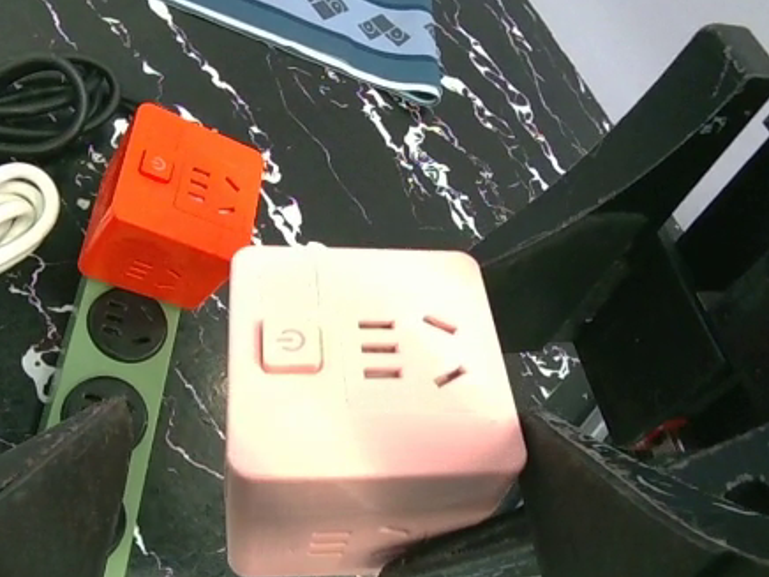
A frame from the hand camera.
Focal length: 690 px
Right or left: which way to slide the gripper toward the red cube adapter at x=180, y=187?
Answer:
left
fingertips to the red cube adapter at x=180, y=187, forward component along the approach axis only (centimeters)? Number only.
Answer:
14.8
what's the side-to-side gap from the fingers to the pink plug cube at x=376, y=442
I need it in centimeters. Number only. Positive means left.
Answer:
-1.0
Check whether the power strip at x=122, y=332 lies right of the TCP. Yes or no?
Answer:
no
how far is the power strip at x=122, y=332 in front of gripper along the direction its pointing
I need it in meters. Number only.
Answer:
0.121
